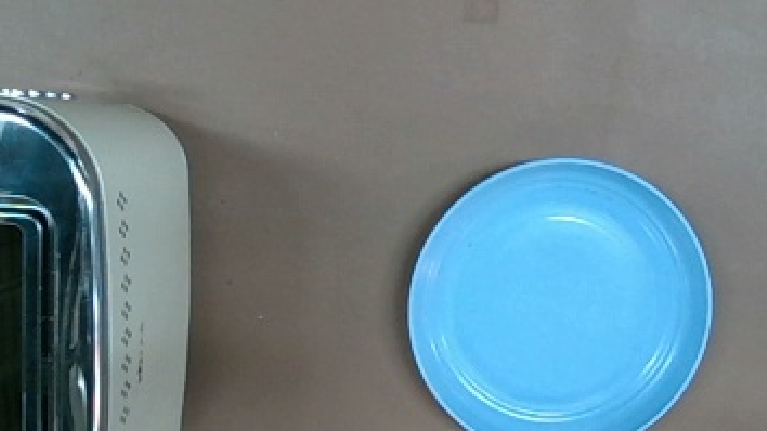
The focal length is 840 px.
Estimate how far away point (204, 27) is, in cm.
52.6
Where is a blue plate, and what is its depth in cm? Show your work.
Location: (562, 286)
Endpoints: (410, 307), (711, 307)
Apparent span = 711 - 410 = 301 px
Actual span ≈ 19.8 cm
Distance = focal length × actual span / apparent span = 840 × 19.8 / 301 = 55.3 cm
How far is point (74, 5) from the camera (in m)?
0.519
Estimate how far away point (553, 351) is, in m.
0.562
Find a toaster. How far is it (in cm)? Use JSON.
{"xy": [27, 209], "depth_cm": 35.7}
